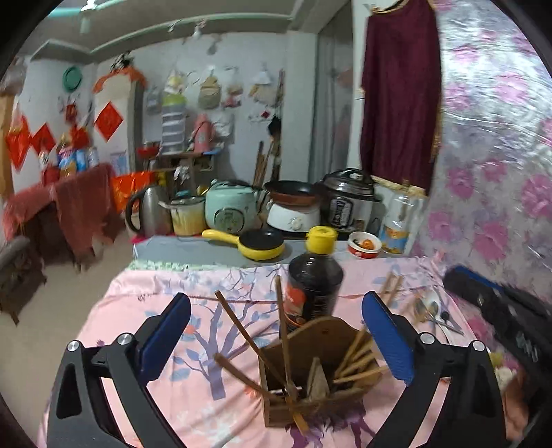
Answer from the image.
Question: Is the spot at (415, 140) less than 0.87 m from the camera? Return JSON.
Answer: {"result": true}

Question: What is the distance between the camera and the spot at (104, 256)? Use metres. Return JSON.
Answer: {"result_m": 1.42}

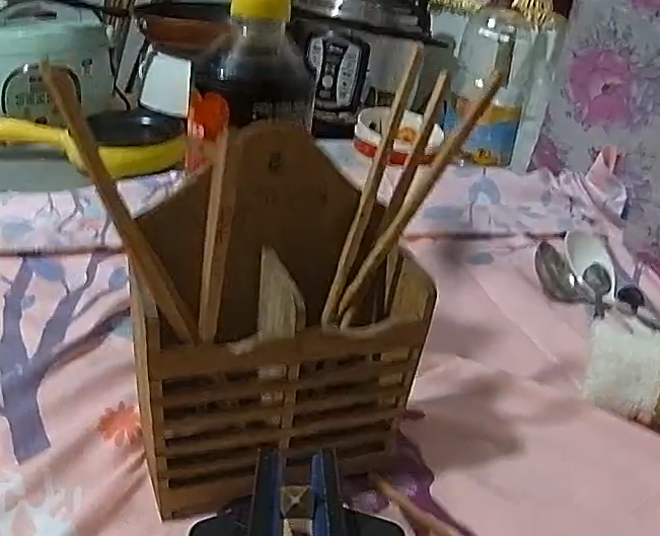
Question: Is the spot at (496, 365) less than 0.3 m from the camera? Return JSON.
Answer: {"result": false}

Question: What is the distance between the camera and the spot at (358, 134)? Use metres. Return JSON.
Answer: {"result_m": 0.80}

